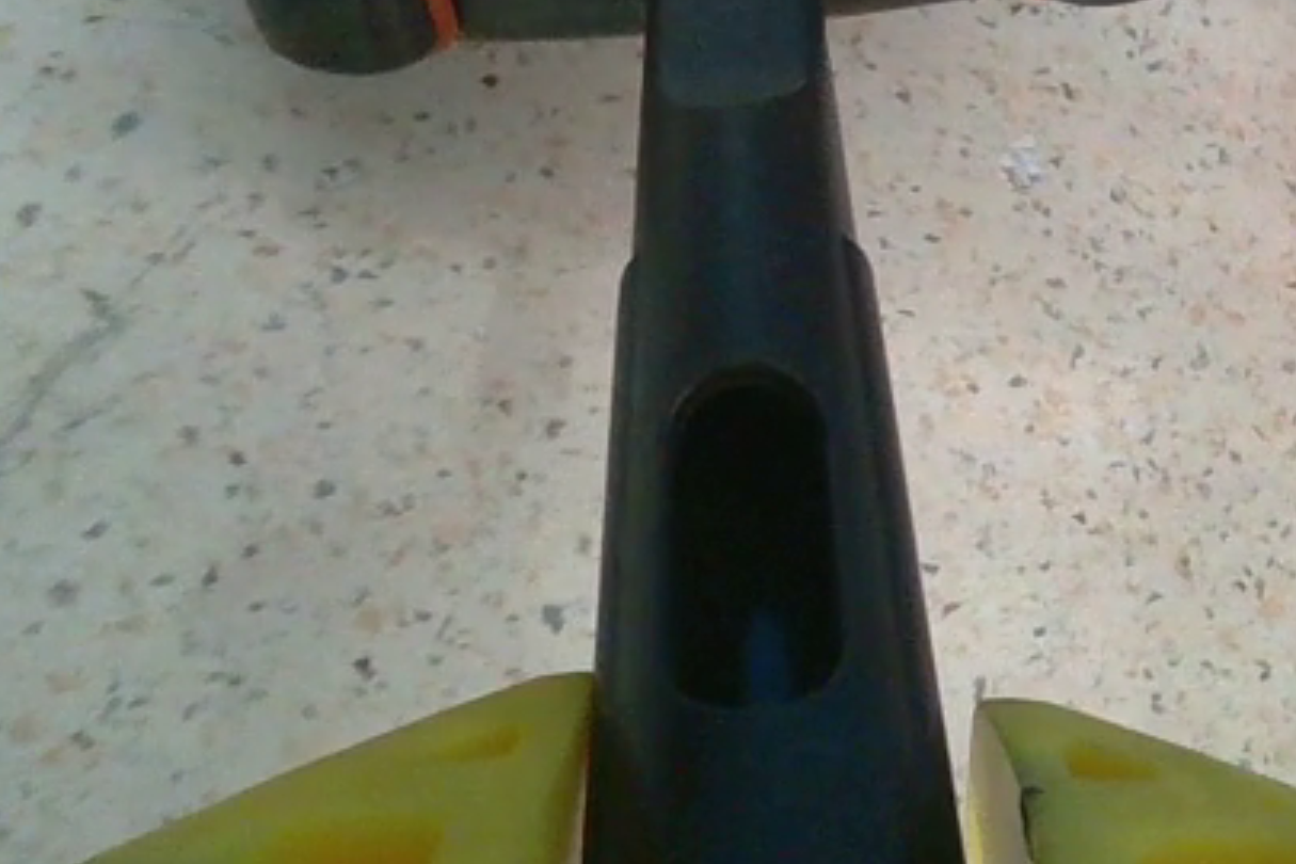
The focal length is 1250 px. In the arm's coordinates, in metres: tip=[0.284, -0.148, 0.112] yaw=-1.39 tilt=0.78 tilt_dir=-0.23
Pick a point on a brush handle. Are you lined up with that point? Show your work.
Brush handle: pixel (766, 792)
Where the gripper would land, going straight down: (794, 769)
Offset right in the picture ≈ -0.007 m
Offset up in the picture ≈ 0.001 m
Picture right, in the arm's axes = (cos(yaw), sin(yaw)) = (cos(-1.39), sin(-1.39)) = (0.180, -0.984)
Picture up, in the arm's axes = (-sin(yaw), cos(yaw)) = (0.984, 0.180)
Move = offset right · picture right + offset up · picture up = -0.007 · (0.180, -0.984) + 0.001 · (0.984, 0.180) = (0.000, 0.007) m
Goal = tip + move = (0.284, -0.148) + (0.000, 0.007) = (0.284, -0.141) m
Distance to move = √(0.000² + 0.007²) = 0.007 m
Lined up (within 0.02 m)? 0.007 < 0.02, so yes
